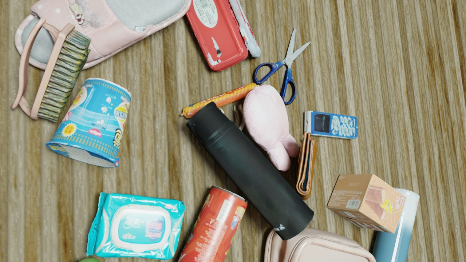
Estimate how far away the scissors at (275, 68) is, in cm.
67.0
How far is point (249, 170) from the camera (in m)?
0.516
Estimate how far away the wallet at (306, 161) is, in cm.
60.0
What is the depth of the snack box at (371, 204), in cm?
65.4
